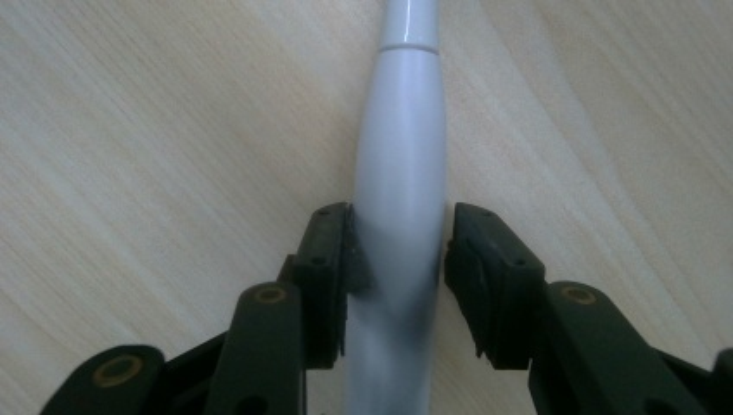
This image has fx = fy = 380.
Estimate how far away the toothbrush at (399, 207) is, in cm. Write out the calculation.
Actual size ≈ 2.1 cm
Edge pixels: (353, 205), (443, 210)
Apparent size = sqrt((443 - 353)^2 + (210 - 205)^2) = 90 px
Depth = focal length * actual size / apparent size = 380 * 2.1 / 90 = 8.9 cm
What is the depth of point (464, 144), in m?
0.12
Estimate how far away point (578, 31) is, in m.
0.11
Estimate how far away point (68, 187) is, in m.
0.12
